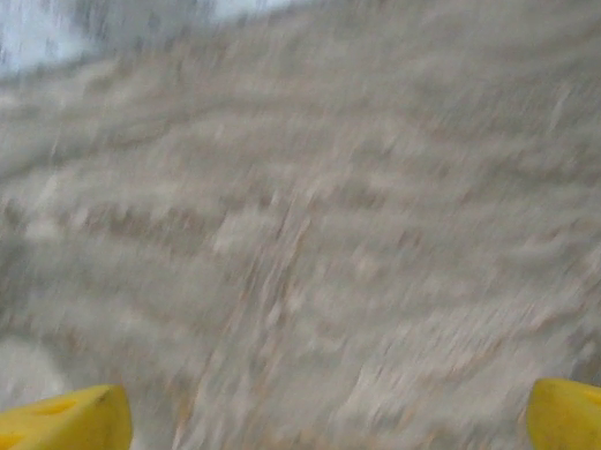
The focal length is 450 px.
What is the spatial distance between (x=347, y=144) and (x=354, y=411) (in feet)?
0.626

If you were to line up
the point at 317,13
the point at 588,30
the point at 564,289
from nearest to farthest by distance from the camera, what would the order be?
the point at 564,289 < the point at 588,30 < the point at 317,13

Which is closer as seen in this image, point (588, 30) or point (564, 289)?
point (564, 289)

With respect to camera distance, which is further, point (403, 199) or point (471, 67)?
point (471, 67)

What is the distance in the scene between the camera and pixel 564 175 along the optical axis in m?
0.290

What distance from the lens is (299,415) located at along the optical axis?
0.844 feet

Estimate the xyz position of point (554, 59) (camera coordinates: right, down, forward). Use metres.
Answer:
(0.197, -0.129, 0.338)

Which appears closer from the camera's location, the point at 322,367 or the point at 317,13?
the point at 322,367

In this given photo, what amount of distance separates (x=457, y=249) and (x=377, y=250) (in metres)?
0.051

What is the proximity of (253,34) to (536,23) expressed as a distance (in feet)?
0.803

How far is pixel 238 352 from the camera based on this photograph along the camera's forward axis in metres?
0.285

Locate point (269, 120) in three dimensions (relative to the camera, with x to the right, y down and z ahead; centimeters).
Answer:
(-2.5, -8.4, 36.6)

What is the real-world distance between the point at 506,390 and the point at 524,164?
153 mm

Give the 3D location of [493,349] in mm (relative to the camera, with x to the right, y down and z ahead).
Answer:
(110, 71, 249)

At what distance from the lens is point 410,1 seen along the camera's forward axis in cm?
39.3

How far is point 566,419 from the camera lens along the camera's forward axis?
77 millimetres

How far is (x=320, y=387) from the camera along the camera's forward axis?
26.2 cm

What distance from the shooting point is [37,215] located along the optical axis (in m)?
0.379

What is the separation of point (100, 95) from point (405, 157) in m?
0.292

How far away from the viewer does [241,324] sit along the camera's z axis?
0.294 metres

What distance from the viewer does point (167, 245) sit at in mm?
337

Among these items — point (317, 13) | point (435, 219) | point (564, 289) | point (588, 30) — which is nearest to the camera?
point (564, 289)

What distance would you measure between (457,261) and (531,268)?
0.044m
